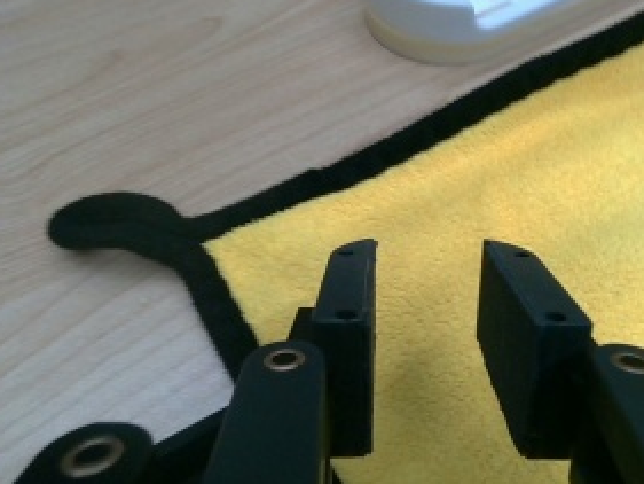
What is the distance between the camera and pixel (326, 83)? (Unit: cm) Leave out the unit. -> 19.0
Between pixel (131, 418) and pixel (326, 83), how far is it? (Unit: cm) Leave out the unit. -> 13.0
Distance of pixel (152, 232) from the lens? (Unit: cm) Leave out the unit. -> 15.4
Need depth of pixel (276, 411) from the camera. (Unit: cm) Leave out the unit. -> 6.2
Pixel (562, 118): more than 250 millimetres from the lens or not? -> No
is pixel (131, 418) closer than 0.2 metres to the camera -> Yes
